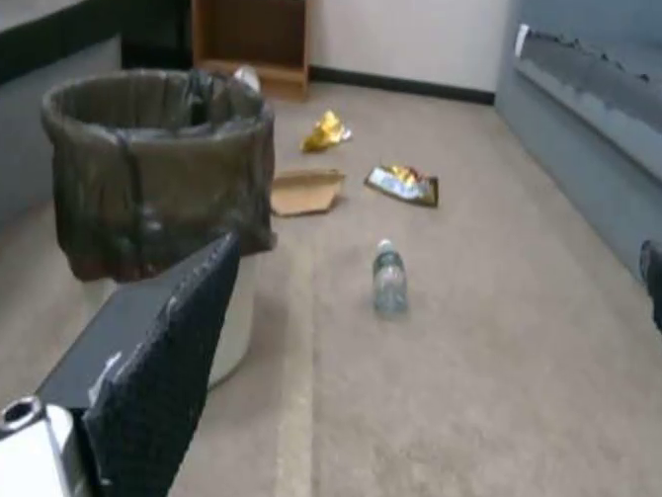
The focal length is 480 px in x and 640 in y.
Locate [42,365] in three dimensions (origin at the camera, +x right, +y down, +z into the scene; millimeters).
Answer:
(-345, 106, 617)

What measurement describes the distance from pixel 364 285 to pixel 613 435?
41.5cm

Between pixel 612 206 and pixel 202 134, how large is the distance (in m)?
0.93

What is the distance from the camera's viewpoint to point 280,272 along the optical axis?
2.741ft

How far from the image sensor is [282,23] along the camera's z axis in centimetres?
169.4

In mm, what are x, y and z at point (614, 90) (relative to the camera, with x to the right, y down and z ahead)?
(638, -268, 1017)

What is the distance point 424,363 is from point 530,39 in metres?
1.14

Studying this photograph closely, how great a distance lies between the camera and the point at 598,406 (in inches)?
24.86

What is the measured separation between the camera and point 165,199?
495 mm

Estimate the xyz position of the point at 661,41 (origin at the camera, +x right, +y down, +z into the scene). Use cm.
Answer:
(118.6, -55.7, 159.6)

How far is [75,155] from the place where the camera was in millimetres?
480

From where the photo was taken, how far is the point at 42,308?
0.70 metres

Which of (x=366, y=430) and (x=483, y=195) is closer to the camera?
(x=366, y=430)

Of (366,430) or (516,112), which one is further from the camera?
(516,112)

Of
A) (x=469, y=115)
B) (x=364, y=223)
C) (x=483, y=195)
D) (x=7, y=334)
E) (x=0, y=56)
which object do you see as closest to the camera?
(x=7, y=334)

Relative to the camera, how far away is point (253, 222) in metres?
0.55

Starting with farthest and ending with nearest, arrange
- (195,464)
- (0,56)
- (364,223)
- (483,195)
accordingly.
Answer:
1. (483,195)
2. (364,223)
3. (0,56)
4. (195,464)

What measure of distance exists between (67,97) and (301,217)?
0.50 meters

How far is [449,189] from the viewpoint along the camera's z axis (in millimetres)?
1210

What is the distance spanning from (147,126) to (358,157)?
715mm

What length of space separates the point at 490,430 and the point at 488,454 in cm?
3.4

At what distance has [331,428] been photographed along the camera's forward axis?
1.906 feet

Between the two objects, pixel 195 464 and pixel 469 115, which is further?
pixel 469 115
